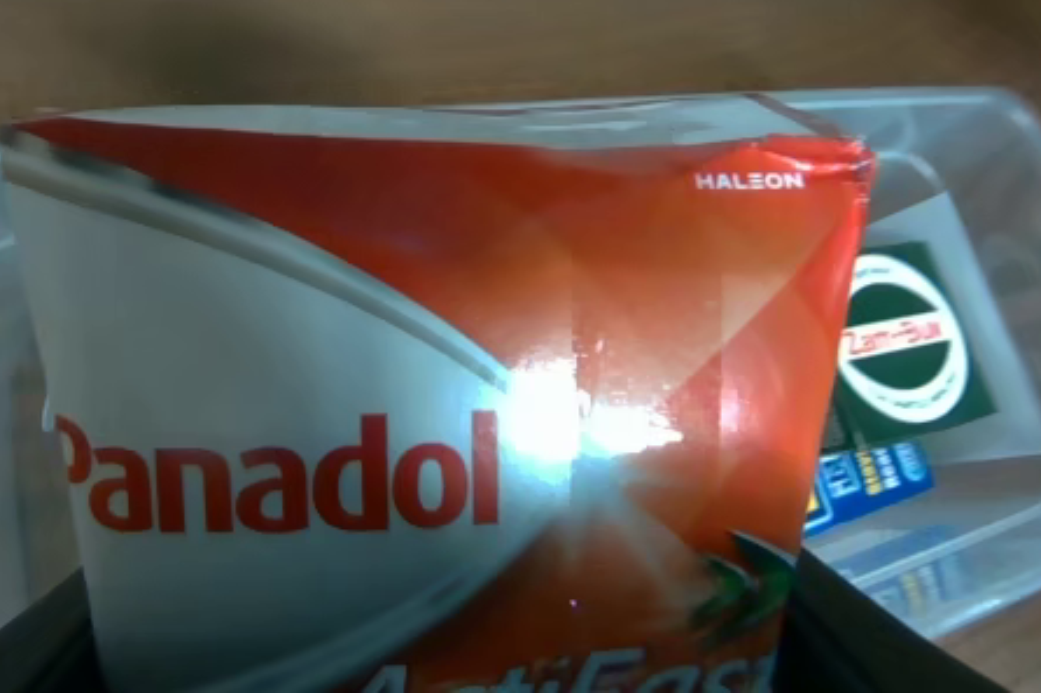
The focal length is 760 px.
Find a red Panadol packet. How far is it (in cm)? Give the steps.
Pixel: (439, 332)
Endpoints: (49, 406), (827, 393)
Span in the image = sqrt((827 - 49)**2 + (406 - 393)**2) = 778 px
Real span ~ 6.4 cm
Distance = focal length * real span / span in the image = 760 * 6.4 / 778 = 6.3 cm
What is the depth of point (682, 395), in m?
0.061
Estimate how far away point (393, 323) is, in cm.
5.8
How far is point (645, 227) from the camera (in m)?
0.060
